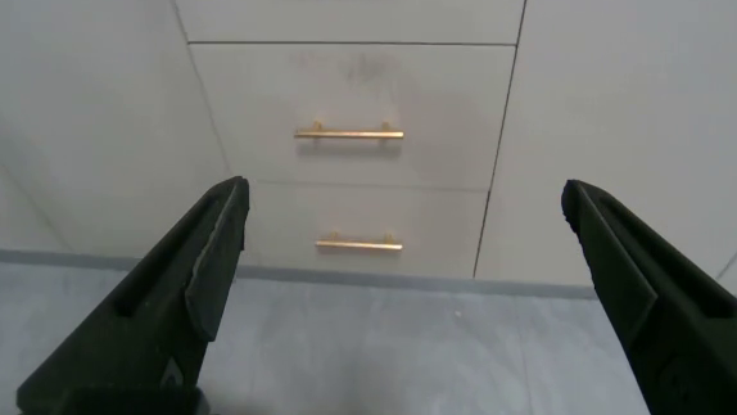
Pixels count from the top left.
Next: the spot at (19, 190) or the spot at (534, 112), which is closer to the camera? the spot at (534, 112)
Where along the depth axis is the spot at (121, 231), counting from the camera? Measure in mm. 827 mm
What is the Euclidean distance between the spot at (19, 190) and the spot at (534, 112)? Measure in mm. 882 mm
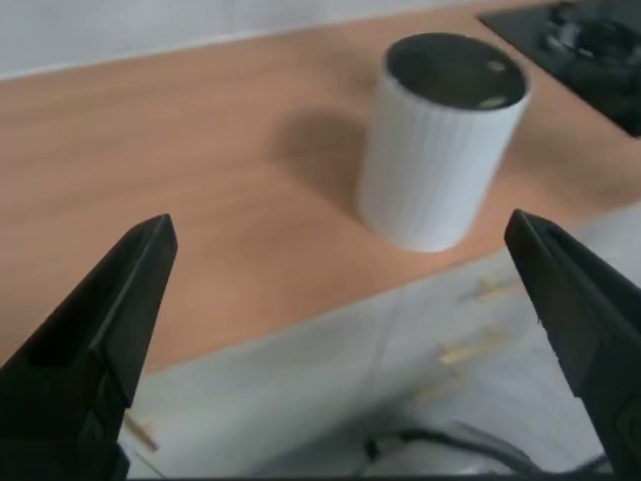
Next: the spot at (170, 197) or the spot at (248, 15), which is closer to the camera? the spot at (170, 197)
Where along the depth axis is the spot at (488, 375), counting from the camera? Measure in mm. 1281 mm
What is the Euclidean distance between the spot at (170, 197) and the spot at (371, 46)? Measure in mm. 498 mm
